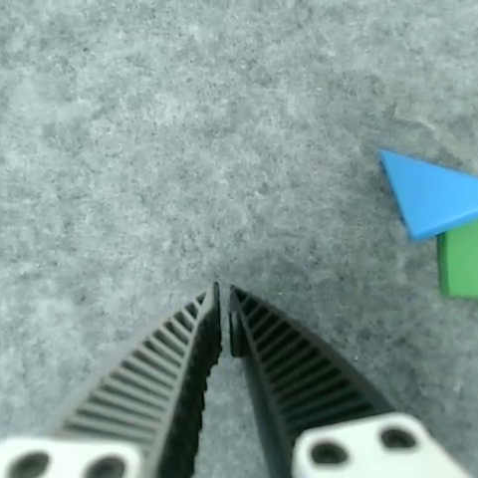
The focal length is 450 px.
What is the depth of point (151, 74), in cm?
15.9
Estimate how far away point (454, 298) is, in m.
0.141
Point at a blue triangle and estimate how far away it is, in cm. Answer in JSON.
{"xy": [445, 194], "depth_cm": 13.6}
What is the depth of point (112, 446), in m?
0.070
